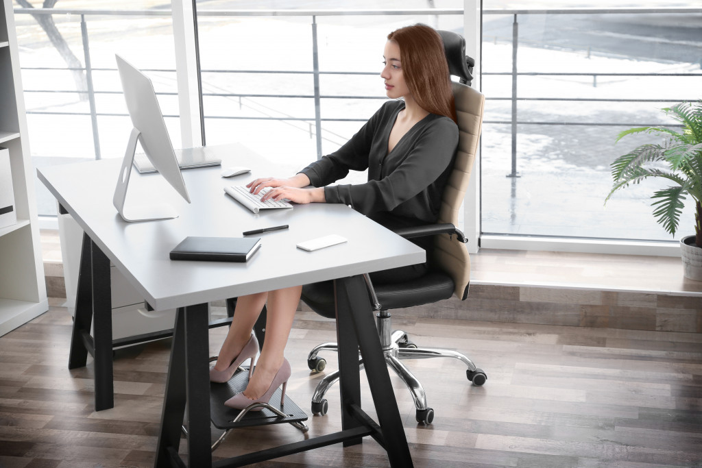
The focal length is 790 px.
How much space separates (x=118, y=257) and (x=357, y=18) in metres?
2.08

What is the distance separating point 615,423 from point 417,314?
44.8 inches

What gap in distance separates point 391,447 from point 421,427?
0.40m

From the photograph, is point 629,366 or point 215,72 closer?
point 629,366

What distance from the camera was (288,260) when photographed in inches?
75.9

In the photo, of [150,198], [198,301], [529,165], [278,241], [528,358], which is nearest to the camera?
[198,301]

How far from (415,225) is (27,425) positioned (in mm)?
1452

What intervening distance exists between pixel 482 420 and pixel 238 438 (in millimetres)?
797

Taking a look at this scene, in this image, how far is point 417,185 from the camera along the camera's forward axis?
7.97 ft

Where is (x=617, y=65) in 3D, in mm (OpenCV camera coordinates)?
(1196, -758, 3537)

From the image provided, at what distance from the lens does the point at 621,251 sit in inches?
146

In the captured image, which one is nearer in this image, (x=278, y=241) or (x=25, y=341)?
(x=278, y=241)

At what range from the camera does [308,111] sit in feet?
12.8

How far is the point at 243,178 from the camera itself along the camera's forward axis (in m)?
2.71

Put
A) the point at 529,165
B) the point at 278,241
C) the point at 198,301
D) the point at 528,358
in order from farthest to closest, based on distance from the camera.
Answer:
the point at 529,165, the point at 528,358, the point at 278,241, the point at 198,301

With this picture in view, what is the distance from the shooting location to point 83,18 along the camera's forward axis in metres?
3.98

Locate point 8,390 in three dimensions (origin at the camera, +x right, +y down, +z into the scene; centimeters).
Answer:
(-125, 57, 288)

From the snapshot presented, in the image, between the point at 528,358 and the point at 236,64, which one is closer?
the point at 528,358

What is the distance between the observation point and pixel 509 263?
12.0 ft

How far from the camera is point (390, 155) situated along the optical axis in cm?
263

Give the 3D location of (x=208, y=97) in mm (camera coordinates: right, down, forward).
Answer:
(-721, -689, 3975)

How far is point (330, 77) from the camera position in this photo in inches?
150

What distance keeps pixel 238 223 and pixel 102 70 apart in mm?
2205
